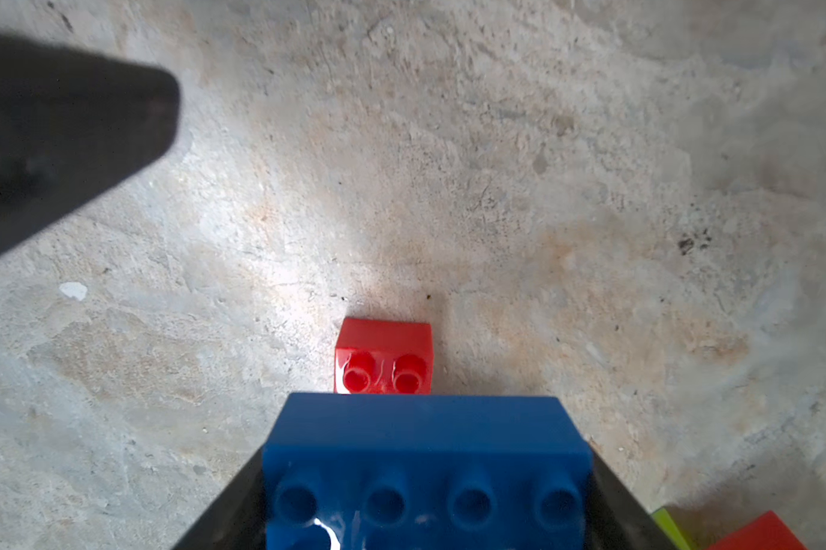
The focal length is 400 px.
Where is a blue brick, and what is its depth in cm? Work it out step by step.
Position in the image: (411, 480)
Edge pixels: (265, 479), (588, 479)
Apparent size = 588 - 265 = 323 px
Physical size ≈ 6.1 cm
Distance from the camera = focal length × physical size / apparent size = 400 × 6.1 / 323 = 7.6 cm
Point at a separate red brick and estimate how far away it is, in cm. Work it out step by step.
Position in the image: (383, 353)
Edge pixels: (335, 355), (433, 356)
Apparent size = √((433 - 335)² + (356 - 355)²) = 98 px
Physical size ≈ 3.3 cm
Distance from the camera = focal length × physical size / apparent size = 400 × 3.3 / 98 = 13.5 cm
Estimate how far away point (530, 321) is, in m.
0.151
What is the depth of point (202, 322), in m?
0.150
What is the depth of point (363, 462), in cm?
7.2
